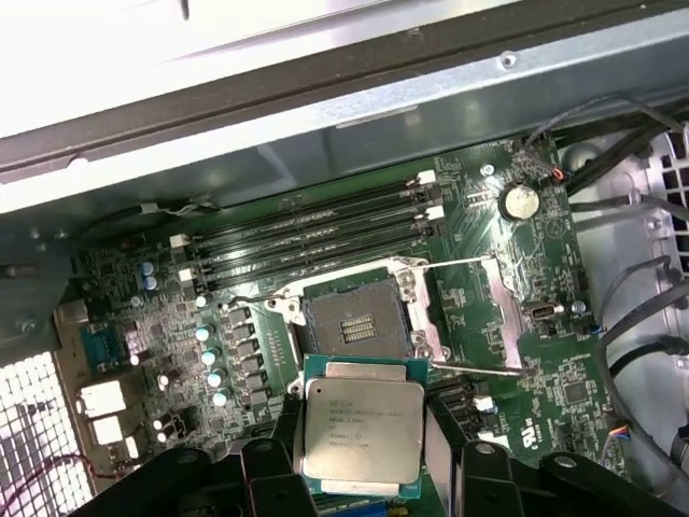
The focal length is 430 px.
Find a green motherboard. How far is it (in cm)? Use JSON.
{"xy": [477, 218], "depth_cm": 26.0}
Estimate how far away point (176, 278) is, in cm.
26.5
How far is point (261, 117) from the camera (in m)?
0.110
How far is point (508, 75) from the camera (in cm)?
10.9
